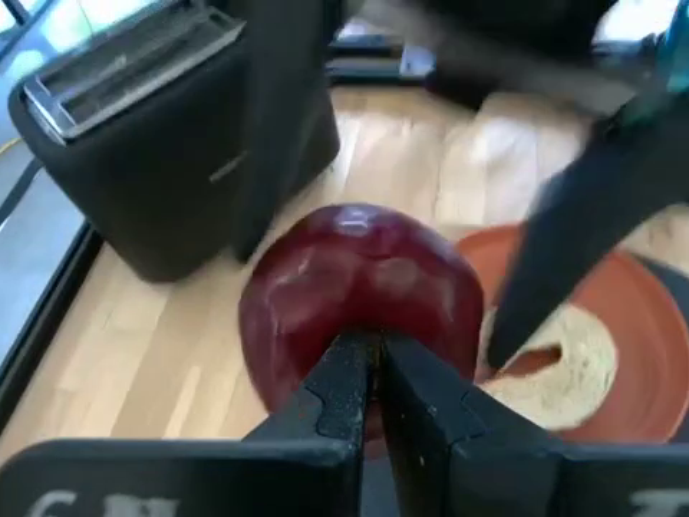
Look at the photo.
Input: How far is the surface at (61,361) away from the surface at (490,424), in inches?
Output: Roughly 17.9 in
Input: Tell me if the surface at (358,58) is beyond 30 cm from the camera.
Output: Yes
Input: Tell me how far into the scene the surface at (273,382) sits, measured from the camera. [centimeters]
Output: Roughly 11.3 cm
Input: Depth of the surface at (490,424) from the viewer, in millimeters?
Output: Roughly 63 mm
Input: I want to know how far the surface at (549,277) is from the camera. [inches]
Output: Roughly 4.7 in
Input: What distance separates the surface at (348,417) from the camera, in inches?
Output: Roughly 2.5 in
